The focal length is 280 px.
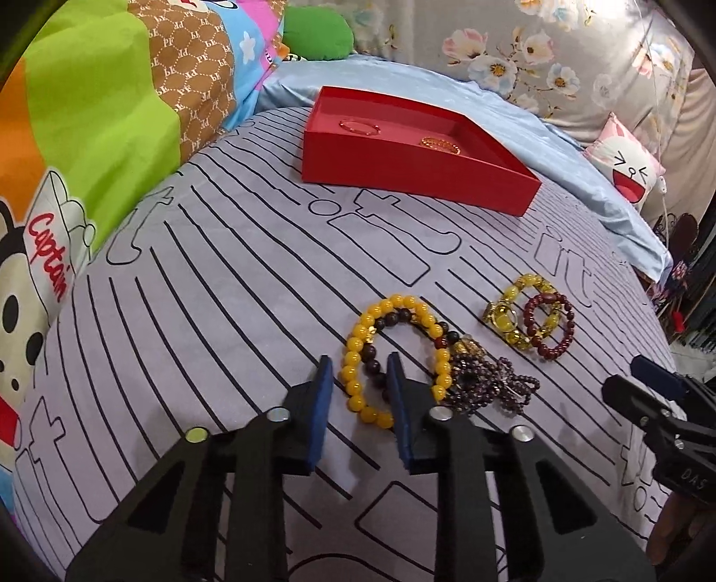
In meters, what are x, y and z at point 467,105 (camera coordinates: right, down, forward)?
(0.277, -0.466, 0.539)

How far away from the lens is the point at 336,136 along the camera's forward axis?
192 mm

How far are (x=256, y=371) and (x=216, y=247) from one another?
0.09 metres

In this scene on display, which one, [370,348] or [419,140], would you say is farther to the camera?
[419,140]

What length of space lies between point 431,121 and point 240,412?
0.47 m

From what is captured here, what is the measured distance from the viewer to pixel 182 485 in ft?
0.14

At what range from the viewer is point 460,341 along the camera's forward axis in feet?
0.48

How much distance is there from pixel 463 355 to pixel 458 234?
115mm

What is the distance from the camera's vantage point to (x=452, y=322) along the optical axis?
15.9 centimetres

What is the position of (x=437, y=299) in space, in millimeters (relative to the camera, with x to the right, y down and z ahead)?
(50, 6, 168)

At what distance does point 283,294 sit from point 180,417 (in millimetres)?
87

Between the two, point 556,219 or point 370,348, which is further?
point 556,219

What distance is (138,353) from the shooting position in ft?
0.36

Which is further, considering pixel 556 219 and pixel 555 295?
pixel 556 219

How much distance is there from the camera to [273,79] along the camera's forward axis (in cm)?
38.3

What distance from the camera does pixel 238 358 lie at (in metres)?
0.12

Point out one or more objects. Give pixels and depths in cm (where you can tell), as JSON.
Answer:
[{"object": "open red box", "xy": [402, 172], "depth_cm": 22.2}, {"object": "grey striped bedspread", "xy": [201, 290], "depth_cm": 14.0}, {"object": "gold chain bracelet", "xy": [440, 143]}, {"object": "thin red bangle", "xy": [358, 127]}, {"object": "dark red bead bracelet", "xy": [553, 327]}, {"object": "dark brown bead bracelet", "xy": [393, 320]}]

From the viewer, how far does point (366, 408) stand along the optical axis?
117 millimetres
